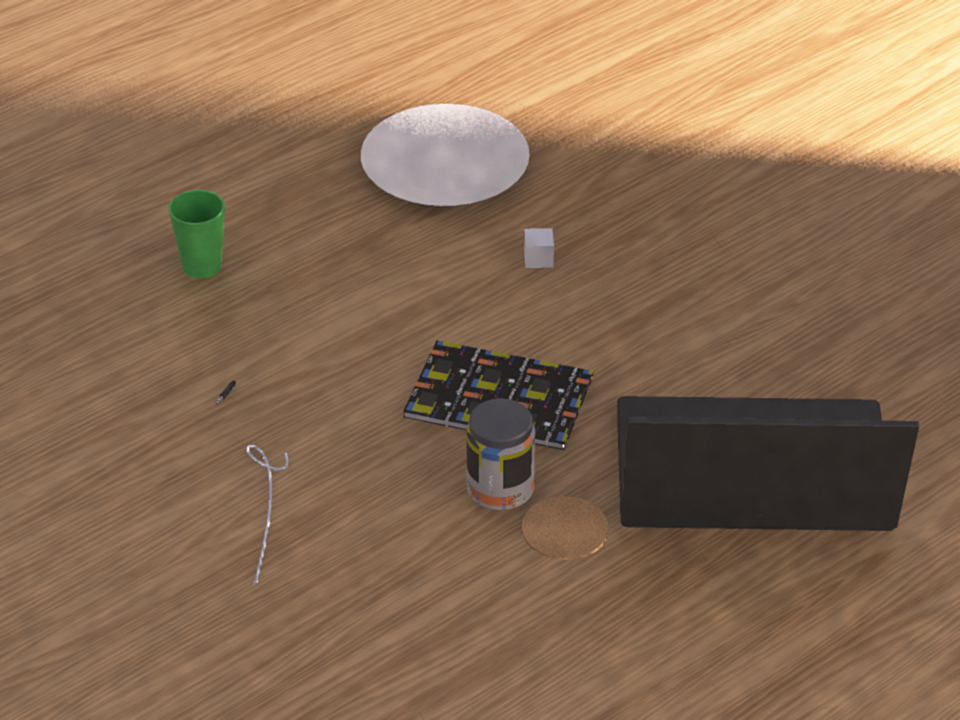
direct distance the laptop @ <761, 463>–the plate @ <445, 154>:
0.82 m
larger camera distance the point at <856, 514> or the plate @ <445, 154>:
the plate @ <445, 154>
sensor-to-point at <486, 460> distance:
2.93 m
viewer distance to the laptop @ <761, 463>:
2.86 m
camera depth of the cup @ <198, 231>:
3.24 m
